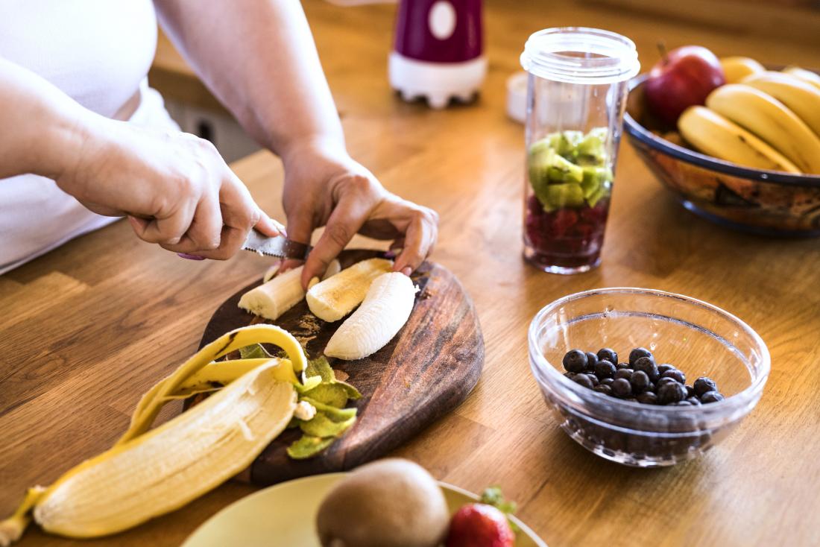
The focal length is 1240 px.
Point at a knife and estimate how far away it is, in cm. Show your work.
Pixel: (276, 246)
Edge pixels: (245, 240), (309, 252)
Span in pixels = sqrt((309 - 245)**2 + (252 - 240)**2) = 65 px
Physical span ~ 4.5 cm
Depth = focal length * physical span / span in pixels = 1240 * 4.5 / 65 = 85.8 cm
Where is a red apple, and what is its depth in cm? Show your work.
Pixel: (682, 81)
Edge pixels: (649, 109), (714, 54)
Span in pixels = sqrt((714 - 649)**2 + (109 - 54)**2) = 85 px
Physical span ~ 7.0 cm
Depth = focal length * physical span / span in pixels = 1240 * 7.0 / 85 = 102.1 cm
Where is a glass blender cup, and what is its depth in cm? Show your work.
Pixel: (572, 143)
Edge pixels: (560, 273), (582, 30)
Span in pixels = sqrt((582 - 560)**2 + (273 - 30)**2) = 244 px
Physical span ~ 17.5 cm
Depth = focal length * physical span / span in pixels = 1240 * 17.5 / 244 = 88.9 cm
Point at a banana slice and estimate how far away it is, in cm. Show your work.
Pixel: (279, 292)
Edge pixels: (244, 309), (338, 264)
Span in pixels = sqrt((338 - 244)**2 + (309 - 264)**2) = 104 px
Physical span ~ 7.0 cm
Depth = focal length * physical span / span in pixels = 1240 * 7.0 / 104 = 83.5 cm
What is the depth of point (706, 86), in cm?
101.7
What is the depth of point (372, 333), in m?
0.778
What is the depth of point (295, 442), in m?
0.707
